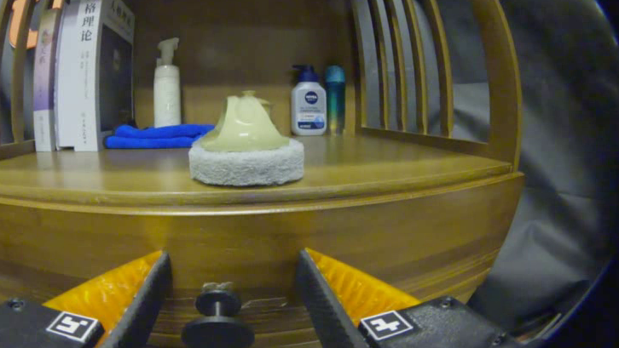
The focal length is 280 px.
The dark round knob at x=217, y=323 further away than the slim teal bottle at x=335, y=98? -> No
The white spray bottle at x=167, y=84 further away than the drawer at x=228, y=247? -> Yes
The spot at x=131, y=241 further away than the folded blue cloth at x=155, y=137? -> No
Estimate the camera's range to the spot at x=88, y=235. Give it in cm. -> 11 cm
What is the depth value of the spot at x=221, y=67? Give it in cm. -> 49 cm
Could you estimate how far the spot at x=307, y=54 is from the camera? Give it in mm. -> 530 mm
